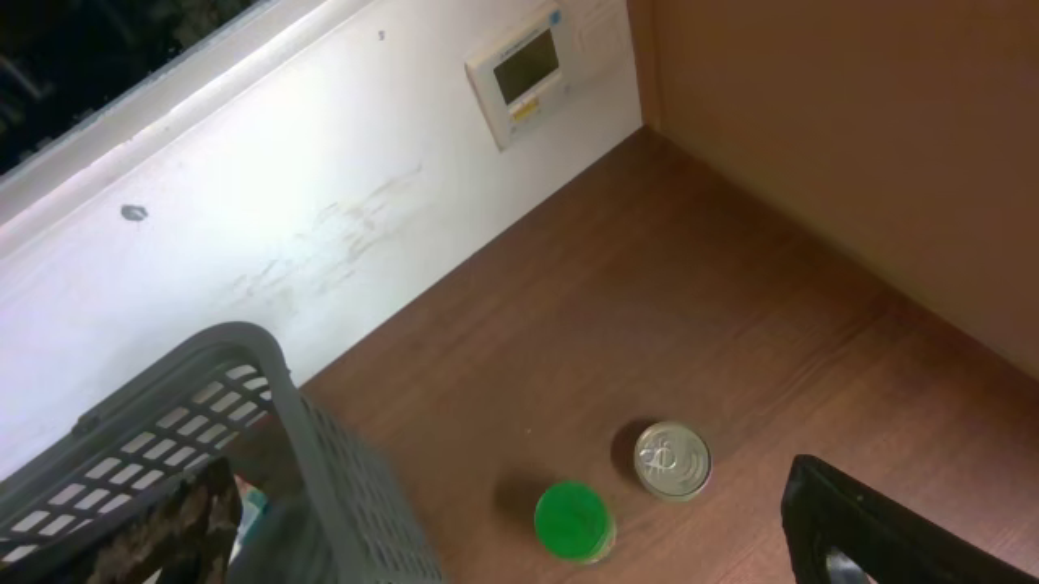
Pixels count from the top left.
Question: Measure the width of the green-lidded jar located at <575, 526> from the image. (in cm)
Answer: 7.8 cm.

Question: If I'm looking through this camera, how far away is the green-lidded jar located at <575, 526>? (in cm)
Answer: 47.1 cm.

